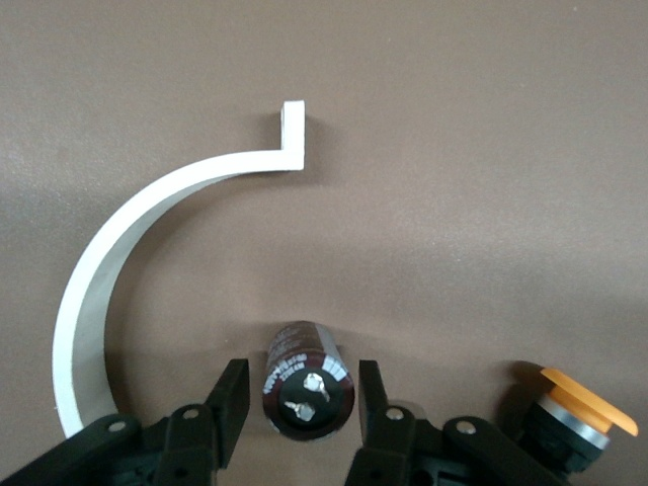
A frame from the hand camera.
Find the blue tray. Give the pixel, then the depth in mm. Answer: I don't see a blue tray.
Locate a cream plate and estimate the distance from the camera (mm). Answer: The camera can't see the cream plate from here.
How far is point [402, 304] from where the picture was taken? Answer: Its depth is about 174 millimeters.
Tell me which of the capacitor and point [276, 257] is more distant from the lens. Answer: Looks like point [276, 257].
Point to a white curved strip. Answer: [112, 253]
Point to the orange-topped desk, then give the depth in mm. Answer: This image doesn't seem to have an orange-topped desk in it.
